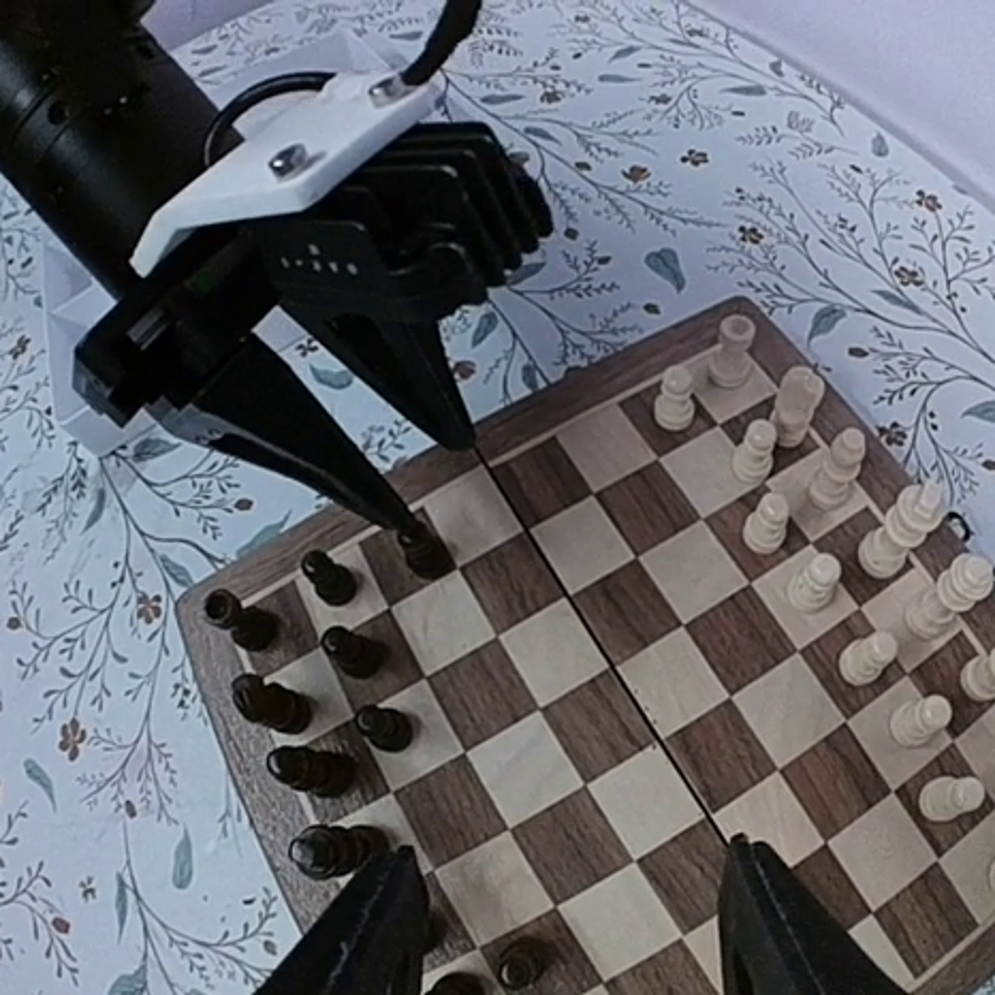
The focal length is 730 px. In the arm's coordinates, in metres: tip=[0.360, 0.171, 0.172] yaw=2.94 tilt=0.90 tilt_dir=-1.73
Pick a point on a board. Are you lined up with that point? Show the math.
Board: pixel (613, 684)
Where the gripper would land if it went straight down: (591, 859)
Error right in the image ~ 0.009 m
Error up in the image ~ 0.060 m
Image right, in the arm's axes = (cos(yaw), sin(yaw)) = (cos(2.94), sin(2.94)) = (-0.980, 0.200)
Image up, in the arm's axes = (-sin(yaw), cos(yaw)) = (-0.200, -0.980)
Move = error right * image right + error up * image up = 0.009 * (-0.980, 0.200) + 0.060 * (-0.200, -0.980) = (-0.021, -0.057) m
New position = tip + move = (0.360, 0.171) + (-0.021, -0.057) = (0.339, 0.114) m
Distance to move = sqrt((-0.021)**2 + (-0.057)**2) = 0.061 m
Lined up (within 0.02 m)? 0.061 >= 0.02, so no
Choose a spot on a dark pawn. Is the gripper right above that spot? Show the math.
Dark pawn: pixel (253, 628)
Where the gripper would land if it went straight down: (591, 859)
Error right in the image ~ -0.123 m
Error up in the image ~ 0.080 m
Image right, in the arm's axes = (cos(yaw), sin(yaw)) = (cos(2.94), sin(2.94)) = (-0.980, 0.200)
Image up, in the arm's axes = (-sin(yaw), cos(yaw)) = (-0.200, -0.980)
Move = error right * image right + error up * image up = -0.123 * (-0.980, 0.200) + 0.080 * (-0.200, -0.980) = (0.105, -0.103) m
New position = tip + move = (0.360, 0.171) + (0.105, -0.103) = (0.465, 0.068) m
Distance to move = sqrt(0.105**2 + (-0.103)**2) = 0.147 m
Lined up (within 0.02 m)? 0.147 >= 0.02, so no
